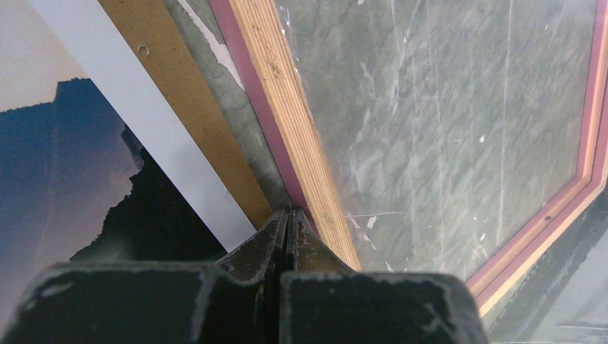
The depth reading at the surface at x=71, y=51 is 3.6 inches.
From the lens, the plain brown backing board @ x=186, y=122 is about 4.5 inches away.
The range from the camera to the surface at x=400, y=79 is 6.7 inches.
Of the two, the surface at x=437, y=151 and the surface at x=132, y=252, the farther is the surface at x=437, y=151.
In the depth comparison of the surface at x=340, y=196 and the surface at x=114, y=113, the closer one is the surface at x=114, y=113.
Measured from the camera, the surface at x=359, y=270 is 7.7 inches away.
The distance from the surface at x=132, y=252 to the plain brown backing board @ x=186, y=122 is 2.2 inches.
